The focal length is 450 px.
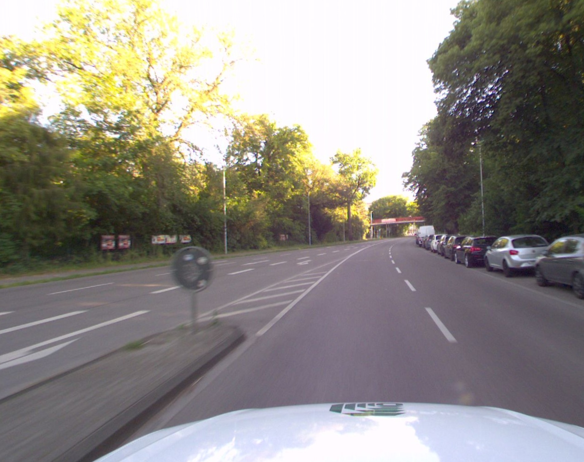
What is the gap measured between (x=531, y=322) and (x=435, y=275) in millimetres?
9309

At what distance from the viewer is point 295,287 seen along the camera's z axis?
14.1m

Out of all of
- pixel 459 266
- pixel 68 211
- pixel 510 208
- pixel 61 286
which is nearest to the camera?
pixel 61 286

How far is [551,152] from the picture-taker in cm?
1963

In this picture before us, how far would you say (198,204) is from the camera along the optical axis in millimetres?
36355

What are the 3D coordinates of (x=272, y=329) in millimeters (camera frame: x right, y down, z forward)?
(-271, 1645, 7739)

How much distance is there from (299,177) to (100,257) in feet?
130

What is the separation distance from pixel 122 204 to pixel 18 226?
22.0 ft

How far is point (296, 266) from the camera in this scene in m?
24.2

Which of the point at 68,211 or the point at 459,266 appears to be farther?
the point at 68,211

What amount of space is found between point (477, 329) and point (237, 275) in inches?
511

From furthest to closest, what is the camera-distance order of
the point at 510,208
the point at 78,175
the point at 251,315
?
the point at 510,208
the point at 78,175
the point at 251,315

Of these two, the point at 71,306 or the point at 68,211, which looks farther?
the point at 68,211

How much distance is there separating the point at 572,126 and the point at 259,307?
20.8 metres

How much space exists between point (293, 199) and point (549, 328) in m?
62.1

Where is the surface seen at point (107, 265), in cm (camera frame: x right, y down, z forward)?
(-1016, 194, 2746)

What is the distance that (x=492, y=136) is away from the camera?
2024 centimetres

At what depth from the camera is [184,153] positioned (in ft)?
131

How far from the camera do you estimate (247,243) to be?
4805cm

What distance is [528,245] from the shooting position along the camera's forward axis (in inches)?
560

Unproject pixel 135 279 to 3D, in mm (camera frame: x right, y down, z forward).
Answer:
(-6169, 1921, 19450)

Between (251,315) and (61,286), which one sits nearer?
(251,315)

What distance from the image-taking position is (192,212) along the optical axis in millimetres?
36910
